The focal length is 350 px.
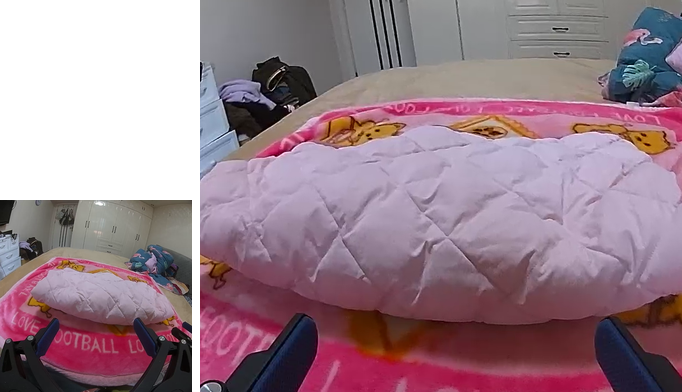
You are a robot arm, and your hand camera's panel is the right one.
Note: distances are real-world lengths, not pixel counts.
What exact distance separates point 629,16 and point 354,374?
292.2 centimetres

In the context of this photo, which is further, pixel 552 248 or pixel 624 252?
pixel 552 248

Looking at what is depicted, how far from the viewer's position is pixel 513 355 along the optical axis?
0.817 feet

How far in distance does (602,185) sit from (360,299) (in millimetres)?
243

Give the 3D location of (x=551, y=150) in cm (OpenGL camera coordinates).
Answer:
(12.7, 5.4, -38.3)

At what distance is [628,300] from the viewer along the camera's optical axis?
217mm

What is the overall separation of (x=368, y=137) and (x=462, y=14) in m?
2.168

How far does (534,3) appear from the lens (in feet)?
7.566

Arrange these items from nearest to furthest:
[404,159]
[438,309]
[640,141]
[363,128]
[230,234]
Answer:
[438,309] → [230,234] → [404,159] → [640,141] → [363,128]

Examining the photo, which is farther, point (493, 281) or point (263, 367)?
point (493, 281)

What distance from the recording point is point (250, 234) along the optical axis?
0.296m

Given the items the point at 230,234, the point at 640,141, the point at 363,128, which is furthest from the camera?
the point at 363,128

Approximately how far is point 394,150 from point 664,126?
2.052 feet

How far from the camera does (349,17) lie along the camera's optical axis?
317.4cm

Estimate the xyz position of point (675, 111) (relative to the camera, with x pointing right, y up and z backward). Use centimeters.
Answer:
(58.6, 22.6, -70.4)

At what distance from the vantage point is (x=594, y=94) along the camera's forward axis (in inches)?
39.03

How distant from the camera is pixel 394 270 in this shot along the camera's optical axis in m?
0.264

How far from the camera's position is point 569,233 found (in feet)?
0.820

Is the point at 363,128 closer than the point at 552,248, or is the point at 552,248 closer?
the point at 552,248

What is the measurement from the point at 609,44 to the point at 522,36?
27.85 inches

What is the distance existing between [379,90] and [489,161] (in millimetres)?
1095

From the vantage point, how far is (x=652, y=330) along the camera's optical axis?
0.784ft

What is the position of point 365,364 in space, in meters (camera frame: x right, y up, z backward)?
(-0.066, -0.140, -0.260)
